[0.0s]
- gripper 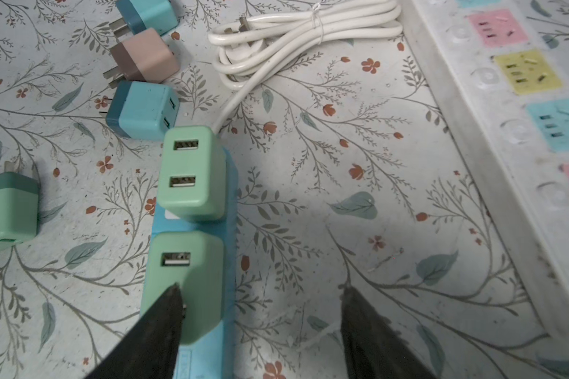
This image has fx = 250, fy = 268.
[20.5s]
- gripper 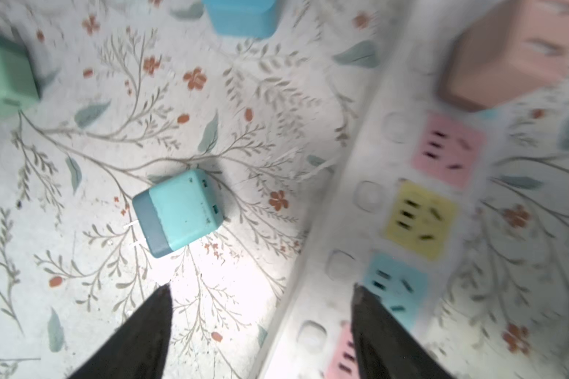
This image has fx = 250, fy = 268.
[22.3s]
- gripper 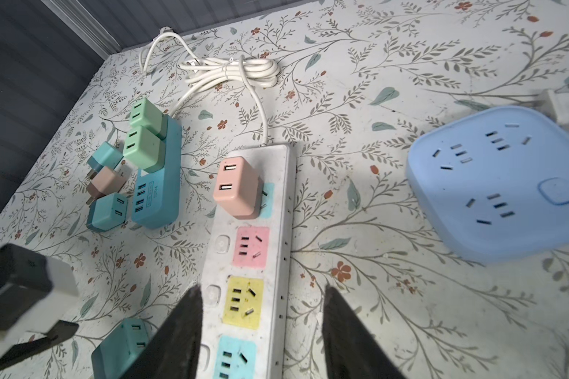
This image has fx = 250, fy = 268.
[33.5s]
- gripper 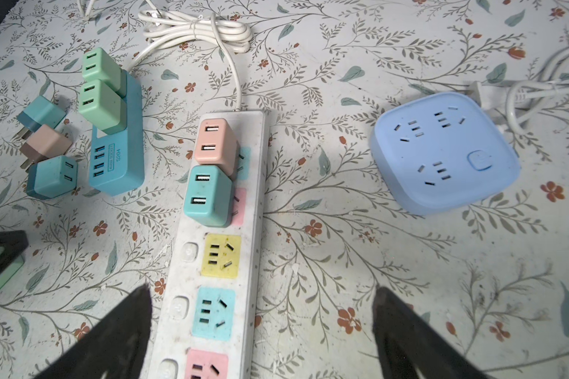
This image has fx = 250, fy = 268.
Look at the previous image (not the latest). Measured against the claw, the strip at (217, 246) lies left.
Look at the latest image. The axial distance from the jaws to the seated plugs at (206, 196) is 0.100 m.
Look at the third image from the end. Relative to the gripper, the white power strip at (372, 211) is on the right.
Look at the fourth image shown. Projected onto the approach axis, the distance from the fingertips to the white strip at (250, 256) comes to 0.095 m.
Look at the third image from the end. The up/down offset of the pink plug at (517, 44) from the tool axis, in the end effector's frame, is 0.081 m up.
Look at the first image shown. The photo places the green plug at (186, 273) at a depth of 0.102 m.
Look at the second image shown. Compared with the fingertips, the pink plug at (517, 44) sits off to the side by 0.105 m right.
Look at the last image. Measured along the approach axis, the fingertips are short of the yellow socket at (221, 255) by 0.099 m.
